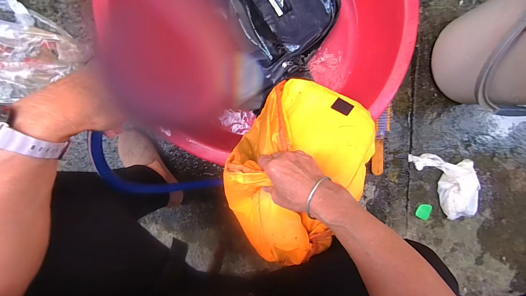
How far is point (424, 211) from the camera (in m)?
0.746
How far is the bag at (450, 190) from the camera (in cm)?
73.4
